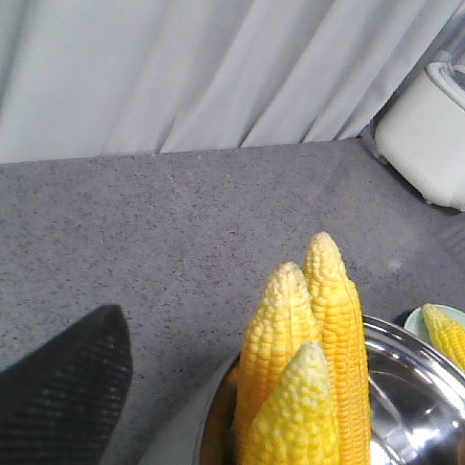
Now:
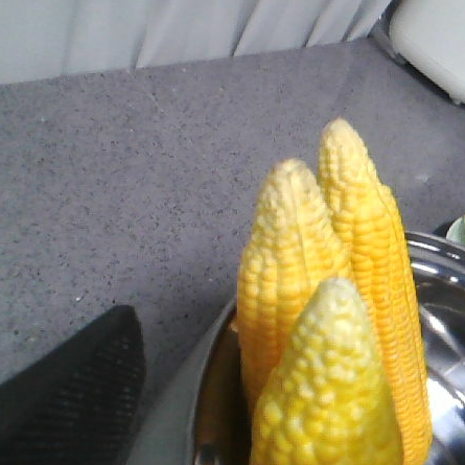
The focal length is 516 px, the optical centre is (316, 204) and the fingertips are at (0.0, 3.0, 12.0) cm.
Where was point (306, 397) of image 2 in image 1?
[285, 416]
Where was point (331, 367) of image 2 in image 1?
[303, 398]
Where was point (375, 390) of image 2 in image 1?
[327, 418]
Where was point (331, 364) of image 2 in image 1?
[303, 396]
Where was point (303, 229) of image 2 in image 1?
[292, 309]
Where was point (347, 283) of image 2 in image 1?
[318, 347]
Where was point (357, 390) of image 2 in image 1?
[317, 414]
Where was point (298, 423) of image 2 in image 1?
[279, 433]
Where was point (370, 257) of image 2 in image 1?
[335, 333]
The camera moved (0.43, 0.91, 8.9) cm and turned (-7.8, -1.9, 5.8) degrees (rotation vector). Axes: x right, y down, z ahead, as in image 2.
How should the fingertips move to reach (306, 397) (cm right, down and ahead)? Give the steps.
In image 1: (285, 416)
Lens distortion: small
Corrected for the turn = (285, 416) rotated by (7.8, 1.9, -5.8) degrees = (320, 339)
Disparity in y = 339 - 397 = -58 px
Pixels from centre = 339 - 204 = 135 px
Depth = (focal length × move down - pixels from centre × move ahead) / disparity = (516 × 0.91 - 135 × 8.9) / (-58) = (469.56 - 1201.5) / (-58) = -731.94 / (-58) = 12.6 cm
Right of the camera = (x - centre x) × depth / focal length = (306 - 316) × 12.6 / 516 = -0.2 cm
Down from the camera = (y - centre y) × depth / focal length = (397 - 204) × 12.6 / 516 = 4.7 cm
Offset = (right, down, depth) - fingertips = (-0.2, 4.7, 12.6) - (0.0, 3.0, 12.0) = (-0.2, 1.7, 0.6) cm
Between the fingers? maybe
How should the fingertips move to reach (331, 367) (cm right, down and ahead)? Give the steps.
In image 1: (303, 398)
Lens distortion: small
Corrected for the turn = (303, 398) rotated by (7.8, 1.9, -5.8) degrees = (336, 321)
Disparity in y = 321 - 367 = -46 px
Pixels from centre = 321 - 204 = 117 px
Depth = (focal length × move down - pixels from centre × move ahead) / disparity = (516 × 0.91 - 117 × 8.9) / (-46) = (469.56 - 1041.3) / (-46) = -571.74 / (-46) = 12.4 cm
Right of the camera = (x - centre x) × depth / focal length = (331 - 316) × 12.4 / 516 = 0.4 cm
Down from the camera = (y - centre y) × depth / focal length = (367 - 204) × 12.4 / 516 = 3.9 cm
Offset = (right, down, depth) - fingertips = (0.4, 3.9, 12.4) - (0.0, 3.0, 12.0) = (0.4, 0.9, 0.4) cm
Between the fingers? yes
